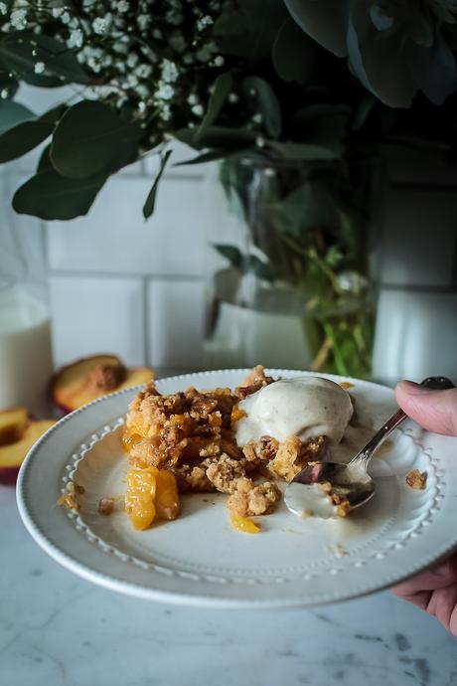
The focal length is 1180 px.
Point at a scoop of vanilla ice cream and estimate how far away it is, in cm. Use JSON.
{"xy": [295, 411], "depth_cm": 61.0}
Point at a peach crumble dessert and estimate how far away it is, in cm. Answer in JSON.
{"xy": [228, 443], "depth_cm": 62.3}
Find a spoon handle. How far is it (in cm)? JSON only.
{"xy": [395, 423], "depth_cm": 62.8}
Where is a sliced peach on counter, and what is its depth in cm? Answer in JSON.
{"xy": [94, 380], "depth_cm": 79.8}
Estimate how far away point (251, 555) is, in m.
0.550
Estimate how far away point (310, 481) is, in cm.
58.9
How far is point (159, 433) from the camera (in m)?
0.612
